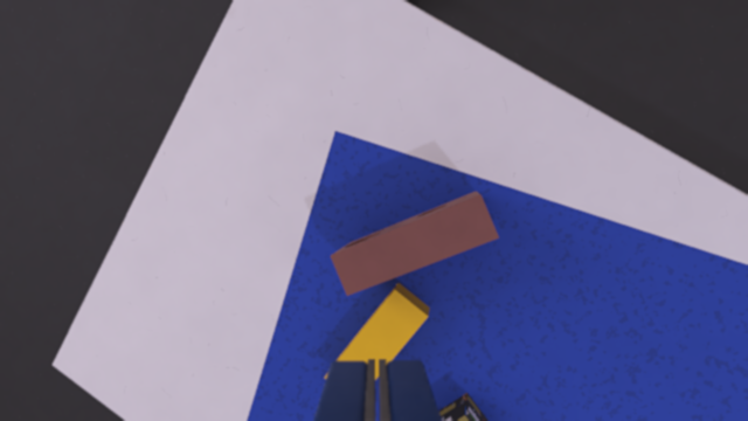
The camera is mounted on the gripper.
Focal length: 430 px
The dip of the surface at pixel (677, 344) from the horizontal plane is 0 deg.
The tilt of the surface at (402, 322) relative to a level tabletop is 0 deg.
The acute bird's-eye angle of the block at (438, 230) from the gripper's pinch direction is 23 deg.
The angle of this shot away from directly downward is 11 deg.
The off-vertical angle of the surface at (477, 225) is 90 deg.
